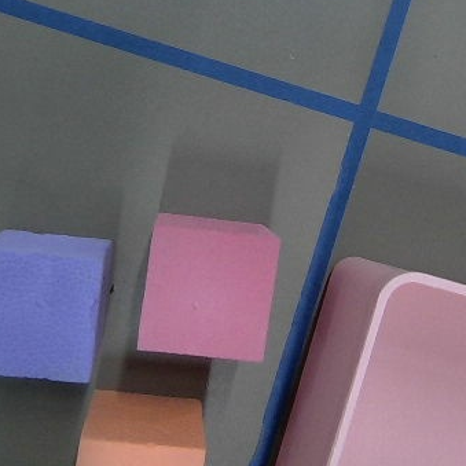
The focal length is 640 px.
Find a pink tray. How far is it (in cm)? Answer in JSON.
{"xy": [452, 396], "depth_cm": 36.1}
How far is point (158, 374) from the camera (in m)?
0.354
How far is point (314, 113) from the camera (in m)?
0.354
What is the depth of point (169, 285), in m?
0.293
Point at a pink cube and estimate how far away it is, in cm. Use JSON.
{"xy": [211, 275], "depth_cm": 29.4}
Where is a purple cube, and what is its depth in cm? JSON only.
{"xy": [40, 286], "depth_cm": 28.9}
